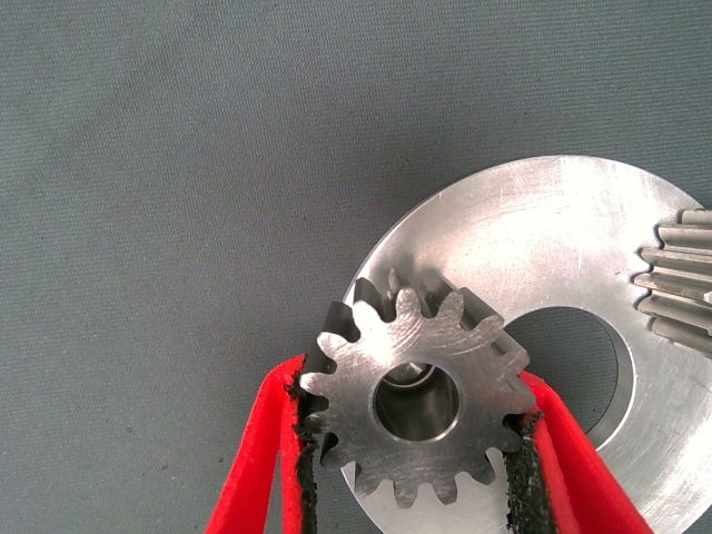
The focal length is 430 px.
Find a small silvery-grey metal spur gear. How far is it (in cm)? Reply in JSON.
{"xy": [421, 389], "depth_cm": 8.9}
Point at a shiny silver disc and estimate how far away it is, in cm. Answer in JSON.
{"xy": [537, 233], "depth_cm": 11.7}
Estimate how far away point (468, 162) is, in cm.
12.0
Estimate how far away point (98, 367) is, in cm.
12.1
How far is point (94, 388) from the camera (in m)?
0.122
